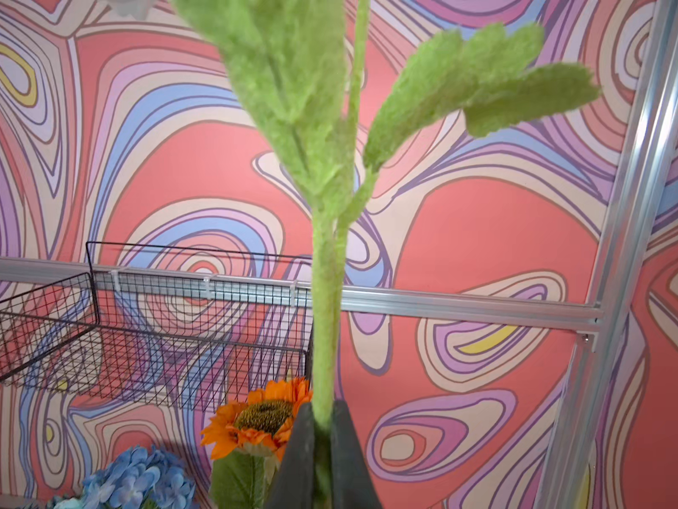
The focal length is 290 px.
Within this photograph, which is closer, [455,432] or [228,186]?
[228,186]

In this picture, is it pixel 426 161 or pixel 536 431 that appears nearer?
pixel 426 161

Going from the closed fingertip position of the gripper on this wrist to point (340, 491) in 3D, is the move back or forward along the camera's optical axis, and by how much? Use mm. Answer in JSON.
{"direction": "back", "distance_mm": 34}

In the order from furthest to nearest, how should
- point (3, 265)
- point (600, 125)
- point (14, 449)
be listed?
1. point (14, 449)
2. point (3, 265)
3. point (600, 125)

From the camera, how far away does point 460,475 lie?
524 millimetres

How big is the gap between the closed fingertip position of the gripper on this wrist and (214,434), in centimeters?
17.3

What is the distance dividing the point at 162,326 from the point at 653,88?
2.622 ft

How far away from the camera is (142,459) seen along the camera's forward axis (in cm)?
43.9

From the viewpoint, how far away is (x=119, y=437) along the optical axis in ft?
1.747

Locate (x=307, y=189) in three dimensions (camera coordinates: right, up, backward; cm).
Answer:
(-0.8, 1.5, -7.0)

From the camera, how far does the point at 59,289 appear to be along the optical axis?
488mm

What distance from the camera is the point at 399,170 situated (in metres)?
0.440

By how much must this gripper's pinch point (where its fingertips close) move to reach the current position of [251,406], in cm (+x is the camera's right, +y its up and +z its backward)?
(-7.3, -7.9, -16.0)

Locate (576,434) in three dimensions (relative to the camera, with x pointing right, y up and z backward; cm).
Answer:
(37.4, -26.6, -47.2)

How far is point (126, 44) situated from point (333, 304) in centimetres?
56.8

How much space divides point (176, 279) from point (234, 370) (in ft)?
0.617

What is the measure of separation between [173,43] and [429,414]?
0.702 meters

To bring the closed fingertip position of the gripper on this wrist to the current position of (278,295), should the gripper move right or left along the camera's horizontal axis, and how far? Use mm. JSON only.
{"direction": "left", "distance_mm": 90}

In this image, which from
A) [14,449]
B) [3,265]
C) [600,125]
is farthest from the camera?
[14,449]

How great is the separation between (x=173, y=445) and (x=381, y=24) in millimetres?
764

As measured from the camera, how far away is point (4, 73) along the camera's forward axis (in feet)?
1.390

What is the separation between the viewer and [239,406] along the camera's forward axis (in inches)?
9.98

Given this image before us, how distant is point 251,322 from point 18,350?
0.462 metres

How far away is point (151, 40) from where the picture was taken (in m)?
0.420

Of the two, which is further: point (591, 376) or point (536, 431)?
point (536, 431)

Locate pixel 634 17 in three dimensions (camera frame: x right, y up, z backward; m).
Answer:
(0.379, 0.286, -0.390)

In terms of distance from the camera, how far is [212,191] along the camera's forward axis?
456 mm
